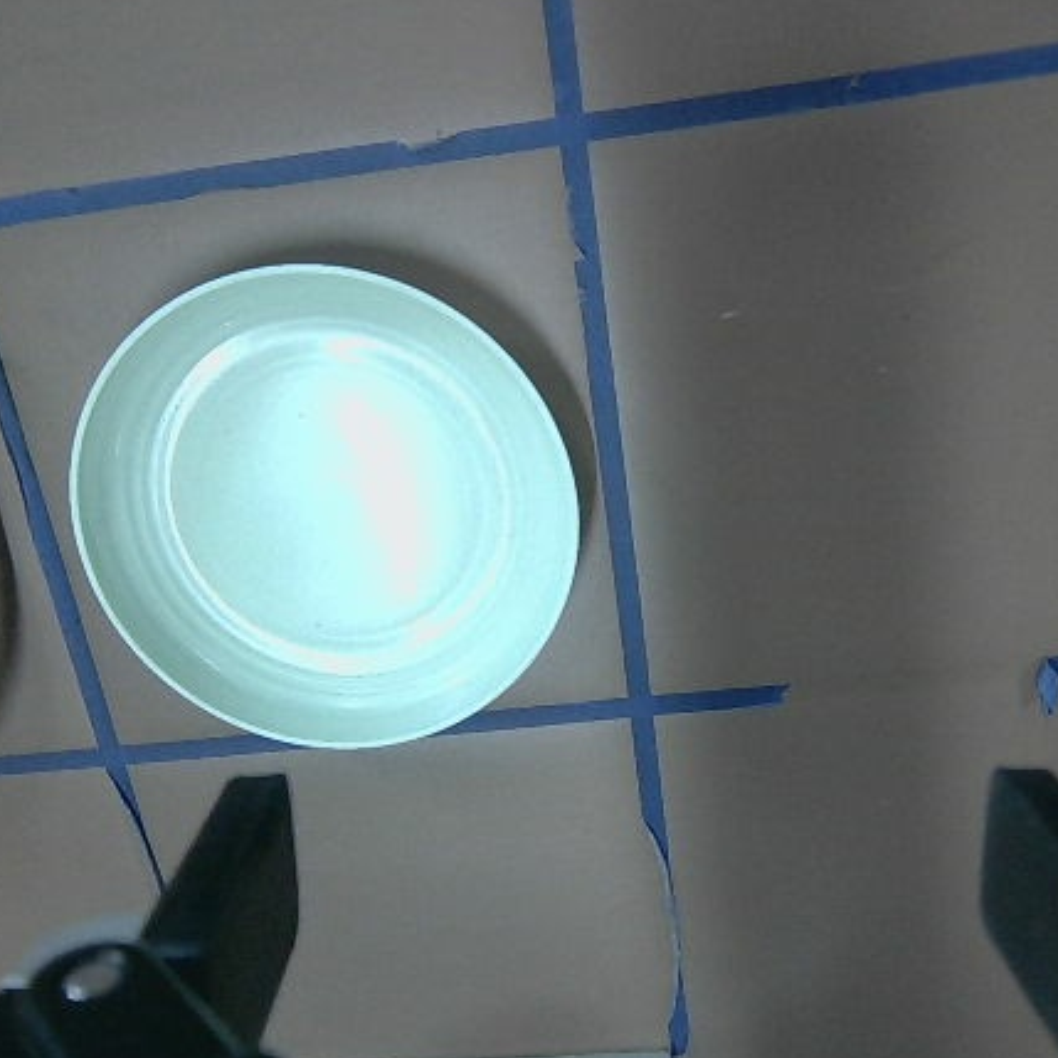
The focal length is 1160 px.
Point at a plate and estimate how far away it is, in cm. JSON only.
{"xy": [324, 501], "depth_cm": 45.9}
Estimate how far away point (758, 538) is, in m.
0.46
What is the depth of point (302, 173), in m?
0.42
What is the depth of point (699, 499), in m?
0.46
